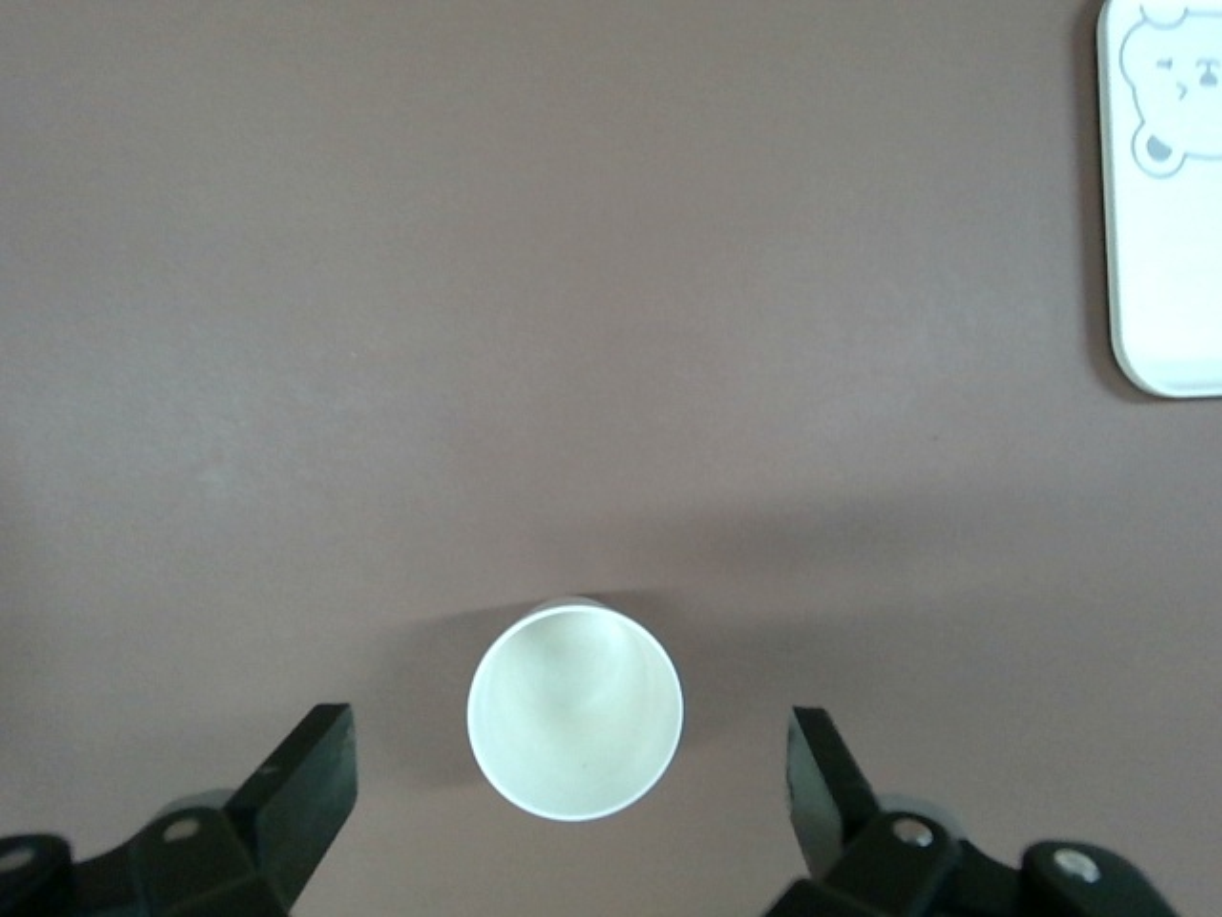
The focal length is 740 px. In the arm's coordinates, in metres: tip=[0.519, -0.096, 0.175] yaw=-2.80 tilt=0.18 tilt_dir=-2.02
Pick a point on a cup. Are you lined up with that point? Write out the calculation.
Cup: at (575, 702)
Going straight down, the gripper lands at: (545, 619)
Offset right in the image ~ 0.013 m
Offset up in the image ~ -0.038 m
Image right, in the arm's axes = (cos(yaw), sin(yaw)) = (cos(-2.80), sin(-2.80)) = (-0.942, -0.335)
Image up, in the arm's axes = (-sin(yaw), cos(yaw)) = (0.335, -0.942)
Move = offset right * image right + offset up * image up = 0.013 * (-0.942, -0.335) + (-0.038) * (0.335, -0.942) = (-0.025, 0.031) m
Goal = tip + move = (0.519, -0.096) + (-0.025, 0.031) = (0.494, -0.065) m
Length of the move = sqrt((-0.025)**2 + 0.031**2) = 0.040 m
Lined up (within 0.02 m)? 0.040 >= 0.02, so no
